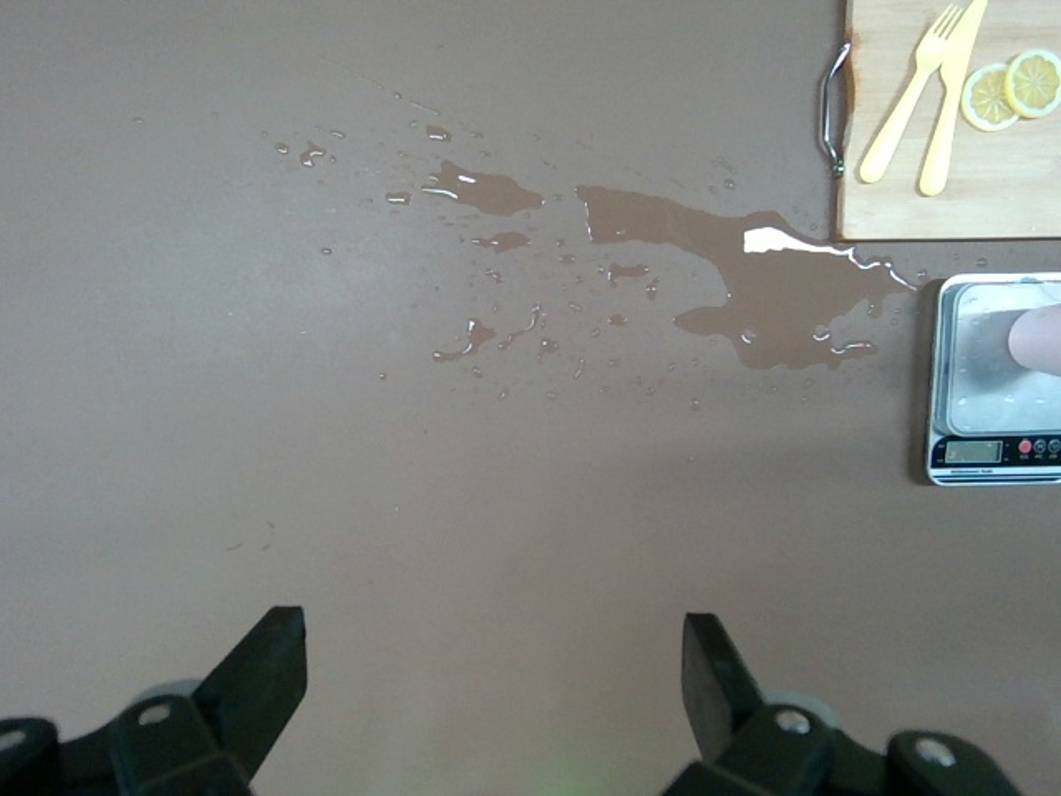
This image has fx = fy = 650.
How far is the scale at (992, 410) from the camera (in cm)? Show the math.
Actual span ≈ 20.1 cm
Edge pixels: (993, 276), (993, 485)
Span in the image = 485 - 276 = 209 px
Depth = focal length * actual span / span in the image = 650 * 20.1 / 209 = 62.5 cm
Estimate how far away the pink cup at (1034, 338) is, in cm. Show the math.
Actual span ≈ 5.6 cm
Edge pixels: (1034, 309), (1034, 370)
Span in the image = 370 - 309 = 61 px
Depth = focal length * actual span / span in the image = 650 * 5.6 / 61 = 59.7 cm
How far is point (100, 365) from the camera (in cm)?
61.8
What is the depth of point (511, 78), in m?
0.585
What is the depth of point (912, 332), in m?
0.623
